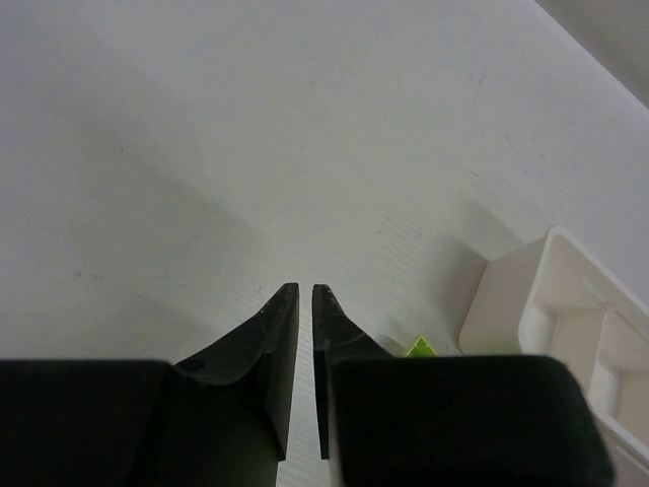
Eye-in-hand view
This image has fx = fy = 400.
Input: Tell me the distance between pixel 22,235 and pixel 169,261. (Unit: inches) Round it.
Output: about 3 inches
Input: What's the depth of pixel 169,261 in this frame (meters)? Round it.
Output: about 0.21 meters
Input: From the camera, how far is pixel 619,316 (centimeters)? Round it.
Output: about 29 centimeters
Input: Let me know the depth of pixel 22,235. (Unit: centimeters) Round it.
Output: about 19 centimeters
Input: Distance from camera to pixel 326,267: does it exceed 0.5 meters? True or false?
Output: false
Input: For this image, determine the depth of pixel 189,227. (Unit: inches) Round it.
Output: about 9 inches
